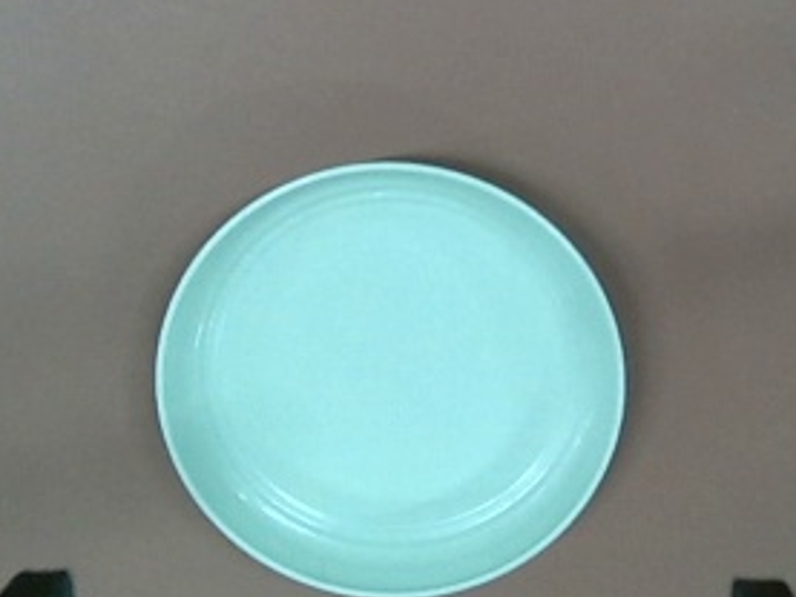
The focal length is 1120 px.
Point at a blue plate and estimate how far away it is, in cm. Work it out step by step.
Position in the image: (395, 368)
Edge pixels: (159, 381), (622, 381)
Size in the image = 622 - 159 = 463 px
Actual size ≈ 19.7 cm
Depth = focal length × actual size / size in the image = 1120 × 19.7 / 463 = 47.7 cm
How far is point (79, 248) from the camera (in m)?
0.48
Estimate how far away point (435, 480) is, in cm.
50.4
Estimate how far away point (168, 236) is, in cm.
47.8
